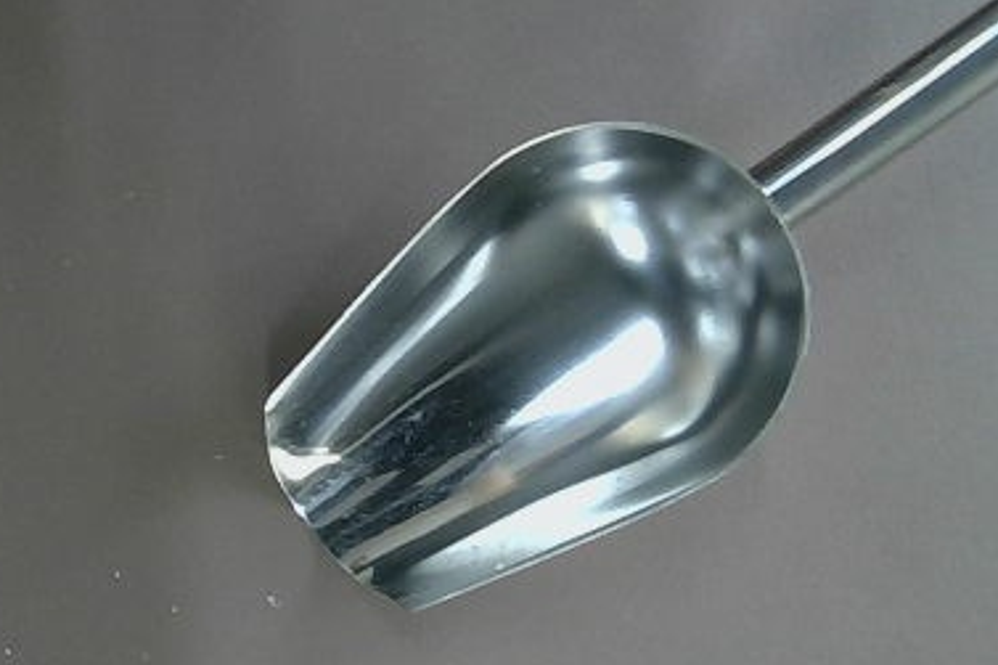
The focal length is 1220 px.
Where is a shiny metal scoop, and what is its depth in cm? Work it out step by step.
Position in the image: (581, 343)
Opposite edges: (582, 127), (801, 346)
Apparent size = sqrt((801 - 582)^2 + (346 - 127)^2) = 310 px
Real size: about 7.7 cm
Distance from the camera = focal length * real size / apparent size = 1220 * 7.7 / 310 = 30.3 cm
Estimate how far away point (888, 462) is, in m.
0.346
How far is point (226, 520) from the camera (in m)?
0.343
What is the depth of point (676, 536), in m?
0.346
